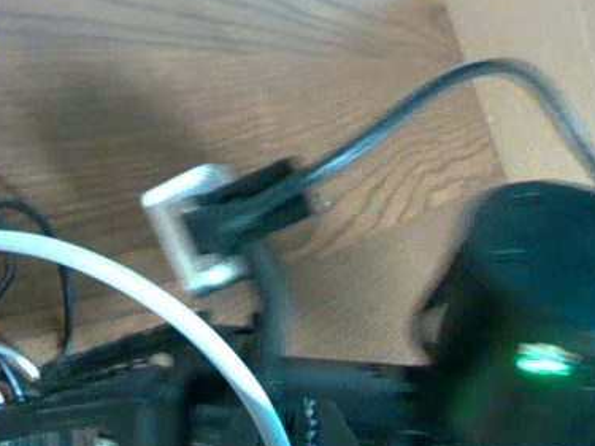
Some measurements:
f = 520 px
Q: Tell me the distance from the viewpoint to the point at (x=45, y=316).
Options: 0.278 m | 0.180 m
A: 0.278 m
Q: Find the distance between the point at (x=70, y=35) and the camera.
Options: 0.940 m | 0.203 m | 0.564 m | 0.338 m
A: 0.338 m
Q: What's the distance between the point at (x=70, y=35) and the point at (x=295, y=294)?
Options: 0.248 m | 0.367 m
A: 0.248 m
